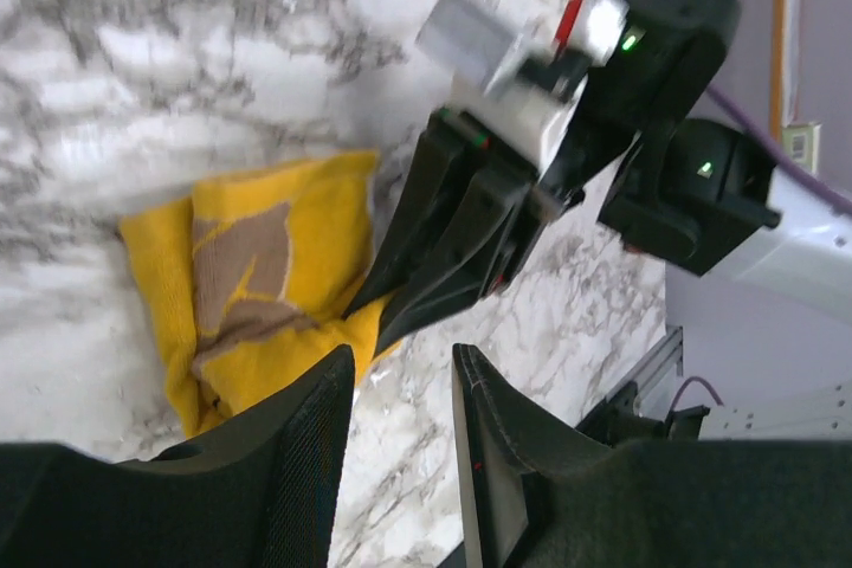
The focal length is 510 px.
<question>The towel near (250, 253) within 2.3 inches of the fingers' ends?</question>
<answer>No</answer>
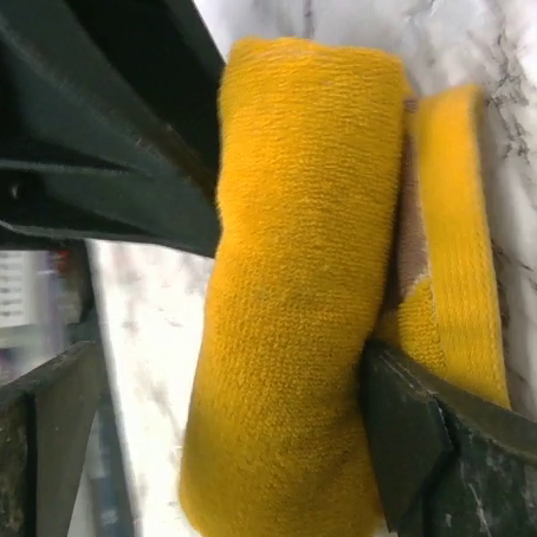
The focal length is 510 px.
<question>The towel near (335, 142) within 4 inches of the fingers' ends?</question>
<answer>Yes</answer>
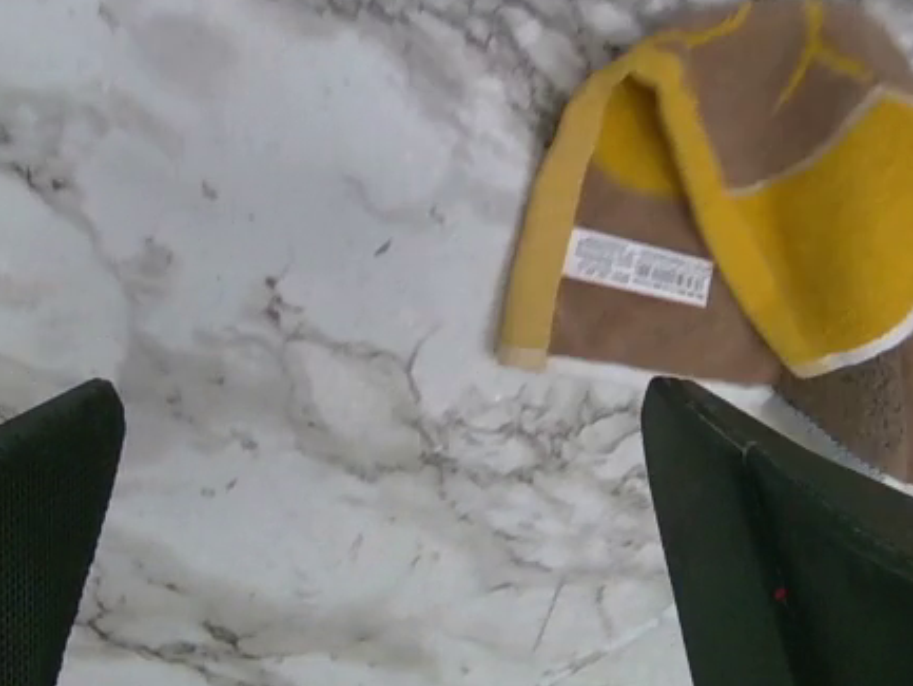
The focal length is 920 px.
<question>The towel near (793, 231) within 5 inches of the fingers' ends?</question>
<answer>No</answer>
